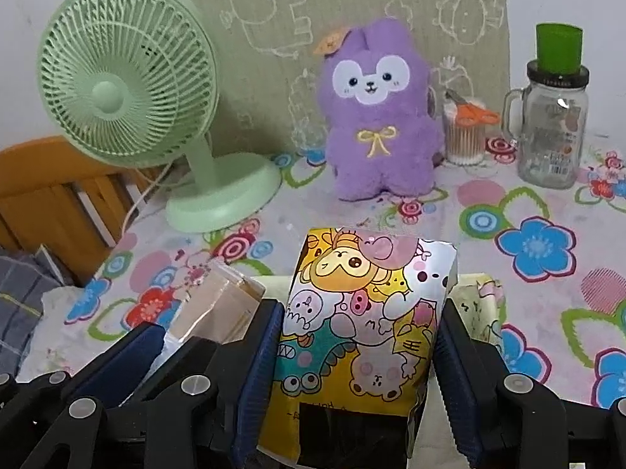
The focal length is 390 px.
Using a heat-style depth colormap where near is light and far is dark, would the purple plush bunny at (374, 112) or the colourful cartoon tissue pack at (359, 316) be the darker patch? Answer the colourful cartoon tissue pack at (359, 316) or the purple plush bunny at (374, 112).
The purple plush bunny
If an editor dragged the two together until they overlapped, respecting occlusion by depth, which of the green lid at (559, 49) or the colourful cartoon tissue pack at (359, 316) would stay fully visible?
The colourful cartoon tissue pack
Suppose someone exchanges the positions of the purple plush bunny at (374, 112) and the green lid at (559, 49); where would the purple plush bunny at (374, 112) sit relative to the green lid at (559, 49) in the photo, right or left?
Right
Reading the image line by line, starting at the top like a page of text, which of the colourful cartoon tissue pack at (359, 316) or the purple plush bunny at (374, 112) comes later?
The colourful cartoon tissue pack
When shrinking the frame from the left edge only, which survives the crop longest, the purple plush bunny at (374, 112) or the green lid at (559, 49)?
The green lid
